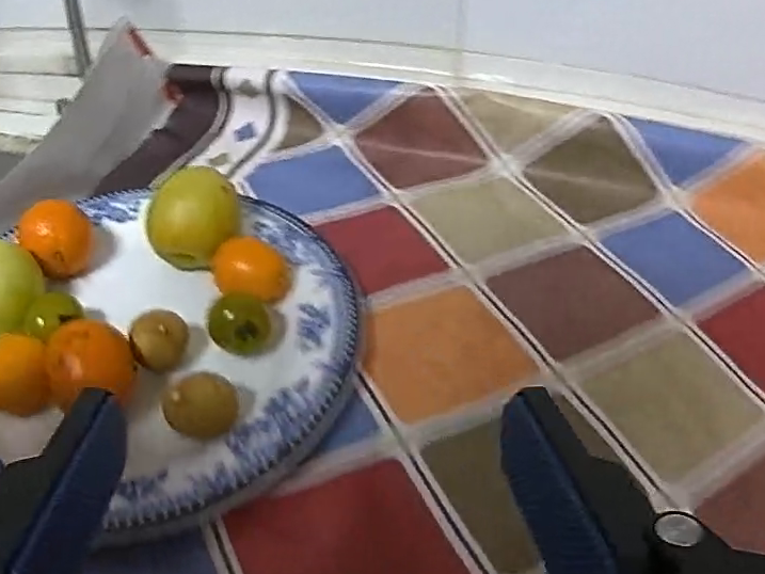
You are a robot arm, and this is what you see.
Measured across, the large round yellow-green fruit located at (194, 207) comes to 5.0 cm.
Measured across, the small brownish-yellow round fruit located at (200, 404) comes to 2.9 cm.
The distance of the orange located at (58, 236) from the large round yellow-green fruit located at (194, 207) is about 7.4 cm.
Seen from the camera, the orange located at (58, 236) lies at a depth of 31.4 cm.
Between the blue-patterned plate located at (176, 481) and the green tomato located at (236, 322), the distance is 7.7 cm.
